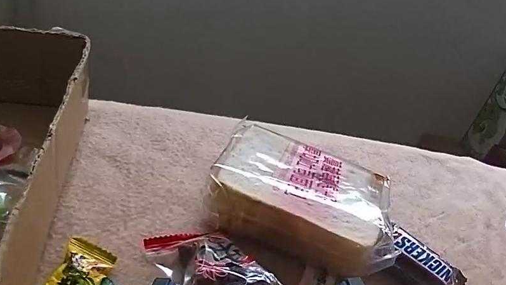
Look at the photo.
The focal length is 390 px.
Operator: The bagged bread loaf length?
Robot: My estimate is 11.0 cm.
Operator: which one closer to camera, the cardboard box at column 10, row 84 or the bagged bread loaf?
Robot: the bagged bread loaf
